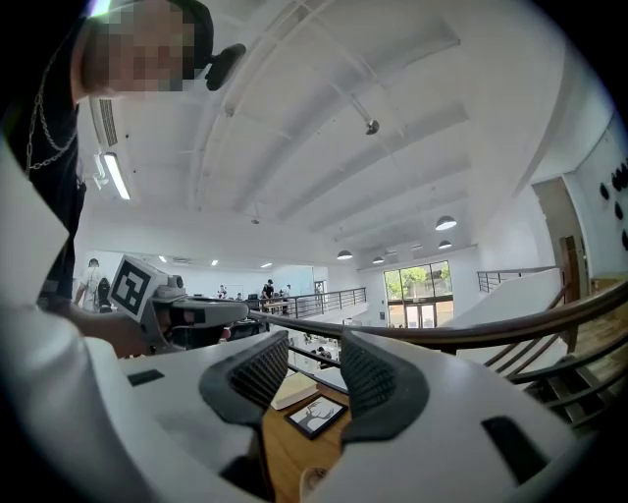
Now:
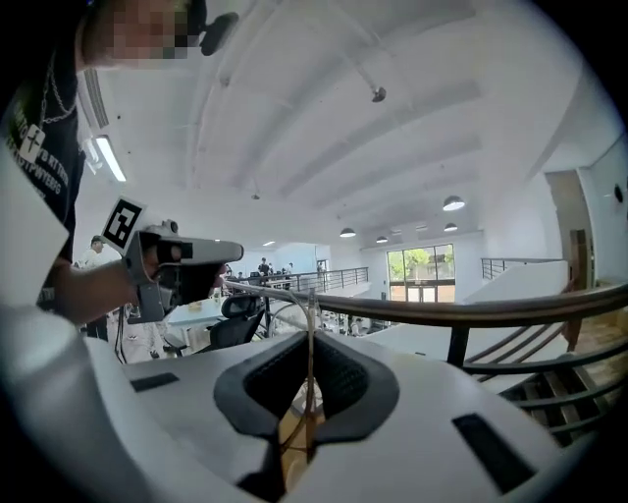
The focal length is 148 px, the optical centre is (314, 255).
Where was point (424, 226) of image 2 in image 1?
[419, 245]
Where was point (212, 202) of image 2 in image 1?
[212, 225]
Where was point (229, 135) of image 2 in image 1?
[231, 162]
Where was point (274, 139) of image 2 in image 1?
[274, 168]
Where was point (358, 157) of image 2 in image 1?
[353, 183]
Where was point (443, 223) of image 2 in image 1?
[437, 241]
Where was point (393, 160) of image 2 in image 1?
[387, 185]
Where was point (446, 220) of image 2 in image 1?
[440, 238]
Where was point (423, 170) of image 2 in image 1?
[415, 192]
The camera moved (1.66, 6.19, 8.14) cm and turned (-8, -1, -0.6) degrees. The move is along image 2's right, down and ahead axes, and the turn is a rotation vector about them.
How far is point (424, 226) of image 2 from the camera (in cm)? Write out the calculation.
Same point in image 1: (419, 245)
Lens distortion: too large to triangulate
Depth by eye ≈ 502.9 cm
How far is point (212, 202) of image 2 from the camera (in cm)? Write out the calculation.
Same point in image 1: (212, 225)
Lens distortion: too large to triangulate
Depth by eye ≈ 349.8 cm
